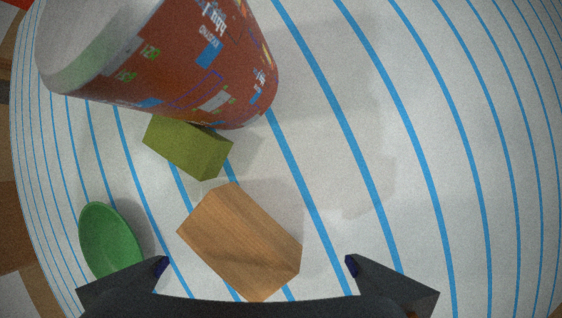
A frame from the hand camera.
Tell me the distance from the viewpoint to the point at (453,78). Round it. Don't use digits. five inches
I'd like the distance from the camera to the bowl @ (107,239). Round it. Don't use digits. seven inches
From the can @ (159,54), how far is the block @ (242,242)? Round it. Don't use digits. four inches
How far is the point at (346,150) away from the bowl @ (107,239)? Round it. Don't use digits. nine inches
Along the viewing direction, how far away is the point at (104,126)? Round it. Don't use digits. seven inches
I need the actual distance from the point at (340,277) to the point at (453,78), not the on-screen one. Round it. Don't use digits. seven inches
